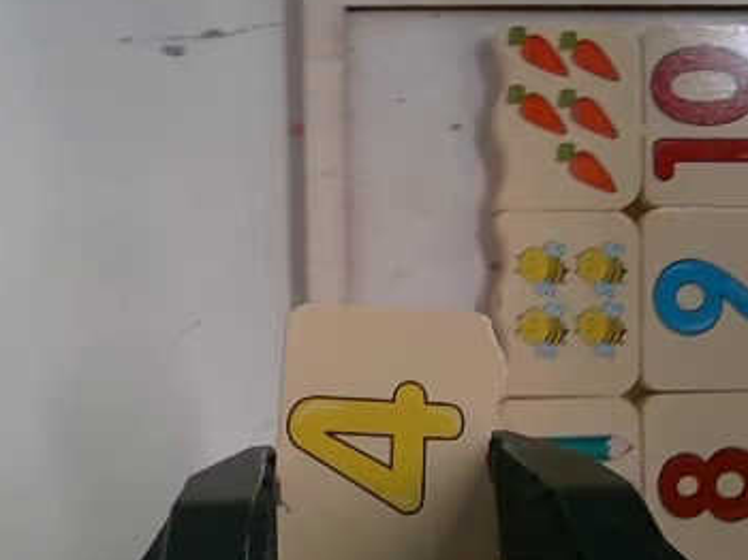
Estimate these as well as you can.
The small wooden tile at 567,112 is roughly 3 cm across.
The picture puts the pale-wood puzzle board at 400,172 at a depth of 16 cm.
